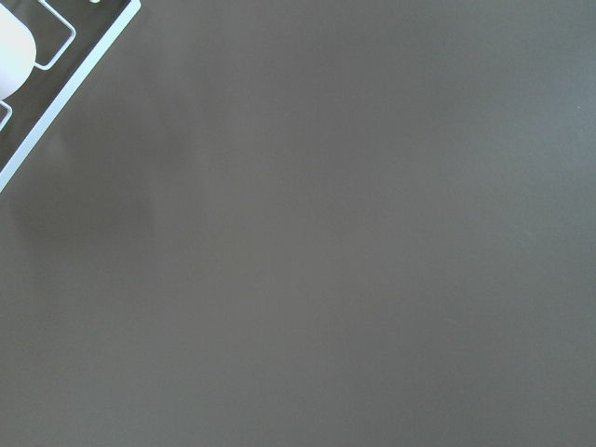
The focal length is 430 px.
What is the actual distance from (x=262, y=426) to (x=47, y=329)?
20.1 centimetres

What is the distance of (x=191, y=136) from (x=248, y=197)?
0.243 feet

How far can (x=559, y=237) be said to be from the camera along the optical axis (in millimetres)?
375

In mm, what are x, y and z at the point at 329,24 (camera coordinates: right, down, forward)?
(27, -180, 386)

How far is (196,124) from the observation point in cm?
38.1

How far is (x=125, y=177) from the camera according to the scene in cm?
37.9

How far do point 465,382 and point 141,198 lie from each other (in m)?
0.320

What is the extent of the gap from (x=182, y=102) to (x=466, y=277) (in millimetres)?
290

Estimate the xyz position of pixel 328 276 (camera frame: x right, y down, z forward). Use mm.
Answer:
(26, 43, 373)

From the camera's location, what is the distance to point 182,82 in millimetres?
384

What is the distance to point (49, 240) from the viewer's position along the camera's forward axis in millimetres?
376

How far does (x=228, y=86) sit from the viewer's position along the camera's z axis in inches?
15.08

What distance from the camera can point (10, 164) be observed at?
0.381 m

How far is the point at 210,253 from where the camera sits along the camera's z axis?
0.375 metres

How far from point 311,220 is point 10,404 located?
0.302 meters

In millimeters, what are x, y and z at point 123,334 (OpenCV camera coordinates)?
(-150, 93, 371)

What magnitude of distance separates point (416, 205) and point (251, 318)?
6.81 inches

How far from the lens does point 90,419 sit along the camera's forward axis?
36.7 centimetres
